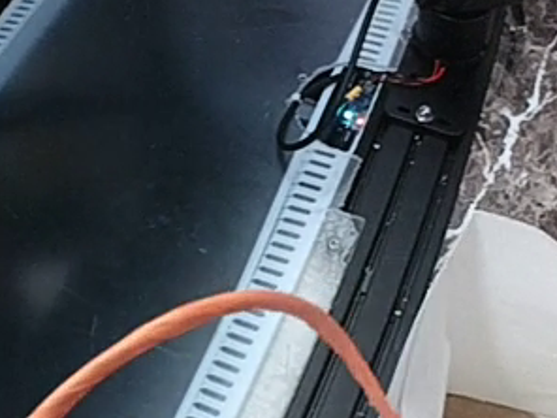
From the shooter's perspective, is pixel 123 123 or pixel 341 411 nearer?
pixel 341 411

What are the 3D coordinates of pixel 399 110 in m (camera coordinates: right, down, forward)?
(0.100, -0.082, 0.523)

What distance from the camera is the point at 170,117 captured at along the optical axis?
1.773 ft

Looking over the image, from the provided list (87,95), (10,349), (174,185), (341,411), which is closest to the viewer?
(341,411)

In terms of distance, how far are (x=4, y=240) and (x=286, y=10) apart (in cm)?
33.2

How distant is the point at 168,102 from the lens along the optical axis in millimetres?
549

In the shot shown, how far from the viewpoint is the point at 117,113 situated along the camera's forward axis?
1.796ft

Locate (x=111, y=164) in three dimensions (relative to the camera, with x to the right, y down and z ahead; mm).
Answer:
(-137, -37, 521)

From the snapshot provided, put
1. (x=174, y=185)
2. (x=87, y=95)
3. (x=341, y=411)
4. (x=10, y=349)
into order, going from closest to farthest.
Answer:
(x=341, y=411)
(x=10, y=349)
(x=174, y=185)
(x=87, y=95)

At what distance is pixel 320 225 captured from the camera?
47.7 cm

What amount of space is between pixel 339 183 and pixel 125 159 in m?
0.177

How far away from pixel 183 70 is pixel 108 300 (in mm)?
224

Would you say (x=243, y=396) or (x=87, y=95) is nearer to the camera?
(x=243, y=396)

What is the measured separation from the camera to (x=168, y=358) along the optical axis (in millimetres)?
433

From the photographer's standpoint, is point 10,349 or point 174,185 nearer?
point 10,349

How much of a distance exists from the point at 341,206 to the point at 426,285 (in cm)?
8.7

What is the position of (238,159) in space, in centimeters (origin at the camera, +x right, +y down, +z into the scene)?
(-3.2, -4.0, 51.3)

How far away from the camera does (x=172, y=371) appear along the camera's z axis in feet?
1.404

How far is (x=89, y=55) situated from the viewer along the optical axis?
0.589 meters

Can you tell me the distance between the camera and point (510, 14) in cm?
58.6

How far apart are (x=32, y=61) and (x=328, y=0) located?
0.962 feet

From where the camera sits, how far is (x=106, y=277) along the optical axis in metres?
0.468

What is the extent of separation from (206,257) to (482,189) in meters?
0.220
